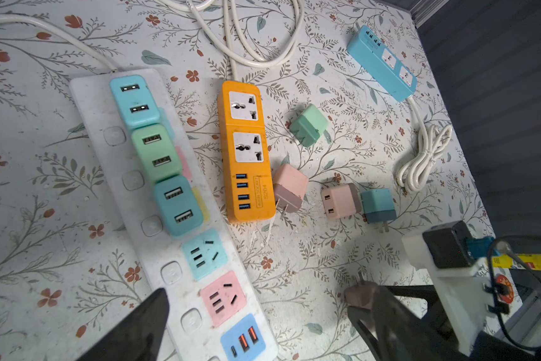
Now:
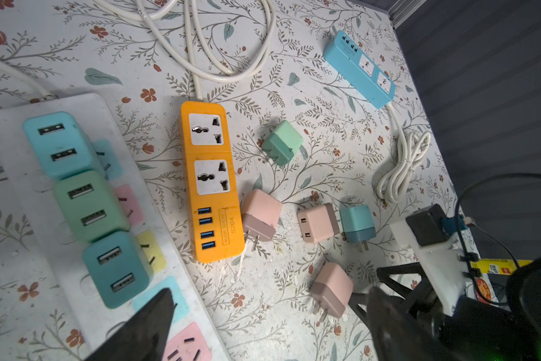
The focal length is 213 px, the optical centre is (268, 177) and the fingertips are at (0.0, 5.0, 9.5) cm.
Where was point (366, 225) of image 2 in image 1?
[387, 207]
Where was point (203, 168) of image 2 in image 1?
[241, 139]
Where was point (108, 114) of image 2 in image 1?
[163, 87]
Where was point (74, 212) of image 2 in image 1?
[147, 155]
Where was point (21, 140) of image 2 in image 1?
[99, 101]
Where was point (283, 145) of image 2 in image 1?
[310, 126]
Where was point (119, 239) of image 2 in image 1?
[180, 181]
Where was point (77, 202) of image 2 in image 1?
[149, 147]
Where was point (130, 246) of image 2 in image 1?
[189, 188]
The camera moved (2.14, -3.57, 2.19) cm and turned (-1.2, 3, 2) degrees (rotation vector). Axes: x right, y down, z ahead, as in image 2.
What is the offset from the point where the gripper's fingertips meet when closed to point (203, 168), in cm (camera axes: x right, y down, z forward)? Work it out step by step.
In image 1: (241, 139)
Lens distortion: small, but non-square pixels can throw off triangulation
Estimated depth ≈ 22.0 cm
Right of the camera = (x − centre x) × depth / focal length = (203 − 268) × 22.0 / 213 = -6.7 cm
Down from the camera = (y − centre y) × depth / focal length = (168 − 177) × 22.0 / 213 = -0.9 cm
Offset = (right, down, depth) − fingertips = (-6.7, -0.9, 22.0) − (0.0, 5.0, 9.5) = (-6.7, -5.9, 12.5) cm
If I closed now, would that point be between the fingertips? no
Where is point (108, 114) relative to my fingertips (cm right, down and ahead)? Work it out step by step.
In image 1: (163, 87)
Lens distortion: small
Without the rotation = (163, 87) rotated by (1.2, -3, -2) degrees = (144, 83)
Parallax in x = 144 − 108 = 36 px
Pixels from centre = 144 − 268 = -124 px
Depth = (focal length × move right − pixels from centre × move ahead) / parallax = (213 × 2.14 − (-124) × 2.19) / 36 = (455.82 − (-271.56)) / 36 = 727.38 / 36 = 20.2 cm
Right of the camera ≈ -15.3 cm
Down from the camera ≈ -5.6 cm
Offset = (right, down, depth) − fingertips = (-15.3, -5.6, 20.2) − (0.0, 5.0, 9.5) = (-15.3, -10.6, 10.7) cm
If I closed now, would that point be between the fingertips? no
